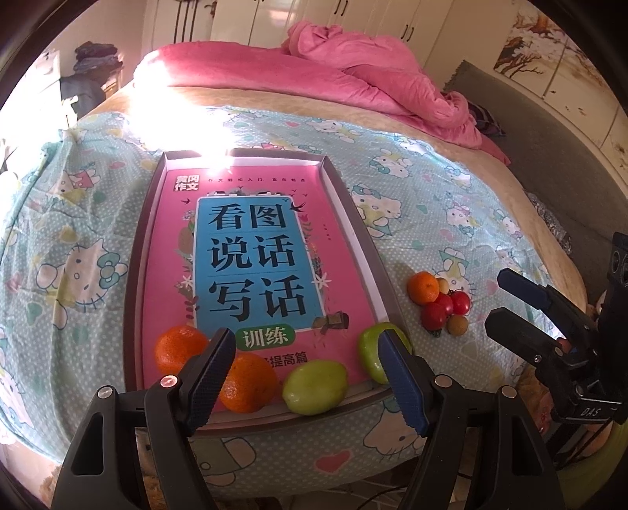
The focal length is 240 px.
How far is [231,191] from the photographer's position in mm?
264

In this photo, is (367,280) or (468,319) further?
(468,319)

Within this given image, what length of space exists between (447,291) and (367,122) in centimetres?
51.0

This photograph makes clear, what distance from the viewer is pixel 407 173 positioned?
43.5cm

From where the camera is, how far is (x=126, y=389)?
109 mm

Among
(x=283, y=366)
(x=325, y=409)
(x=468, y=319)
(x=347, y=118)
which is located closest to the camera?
(x=325, y=409)

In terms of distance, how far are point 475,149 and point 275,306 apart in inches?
50.56

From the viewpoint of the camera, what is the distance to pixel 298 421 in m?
0.14

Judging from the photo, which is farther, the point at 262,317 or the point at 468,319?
the point at 468,319

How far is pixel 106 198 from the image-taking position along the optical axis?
0.695 ft

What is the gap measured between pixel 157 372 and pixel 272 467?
0.376 feet

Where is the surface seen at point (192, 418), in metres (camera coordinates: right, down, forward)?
(-0.038, 0.049, 0.061)

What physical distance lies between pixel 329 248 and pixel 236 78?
61.4 cm

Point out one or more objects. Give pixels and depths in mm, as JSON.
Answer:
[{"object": "shallow grey box tray", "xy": [355, 214], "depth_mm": 259}]

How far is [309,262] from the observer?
23.6 cm

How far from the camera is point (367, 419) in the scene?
0.17m

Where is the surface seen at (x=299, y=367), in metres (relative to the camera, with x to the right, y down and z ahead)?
(-0.007, 0.067, 0.153)

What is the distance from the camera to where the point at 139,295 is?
0.17m
